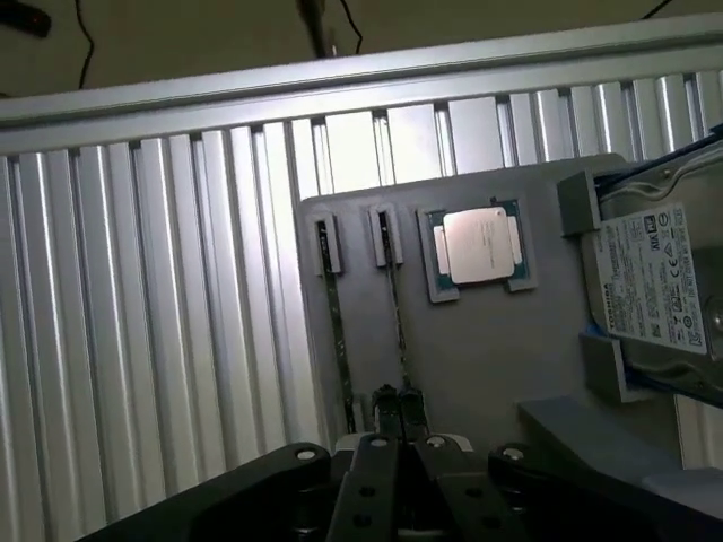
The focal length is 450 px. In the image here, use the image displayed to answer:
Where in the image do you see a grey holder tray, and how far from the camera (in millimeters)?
[475, 361], 268 millimeters

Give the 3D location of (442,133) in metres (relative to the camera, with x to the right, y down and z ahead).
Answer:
(0.052, -0.091, 0.282)

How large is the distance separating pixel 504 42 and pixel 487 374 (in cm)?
21.0

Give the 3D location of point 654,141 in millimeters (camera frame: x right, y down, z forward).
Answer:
(186, -85, 278)

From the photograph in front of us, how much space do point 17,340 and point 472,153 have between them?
31.8cm

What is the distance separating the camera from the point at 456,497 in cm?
8.1

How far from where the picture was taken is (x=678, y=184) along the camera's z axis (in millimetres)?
174

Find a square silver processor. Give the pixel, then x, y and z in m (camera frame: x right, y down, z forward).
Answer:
(480, 244), at (0.069, -0.018, 0.256)

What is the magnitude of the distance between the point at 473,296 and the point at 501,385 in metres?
0.056

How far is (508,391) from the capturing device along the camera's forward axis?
10.54 inches

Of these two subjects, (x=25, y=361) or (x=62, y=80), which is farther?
(x=62, y=80)

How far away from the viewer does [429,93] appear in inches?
11.09

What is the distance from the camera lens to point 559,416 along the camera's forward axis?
234mm

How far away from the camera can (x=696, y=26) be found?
10.89 inches

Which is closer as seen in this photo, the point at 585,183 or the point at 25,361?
the point at 585,183

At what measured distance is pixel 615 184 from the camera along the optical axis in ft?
0.734

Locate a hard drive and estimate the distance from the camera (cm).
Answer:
[661, 288], 19.2 cm

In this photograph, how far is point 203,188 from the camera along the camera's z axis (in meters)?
0.288

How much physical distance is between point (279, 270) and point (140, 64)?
1132 mm
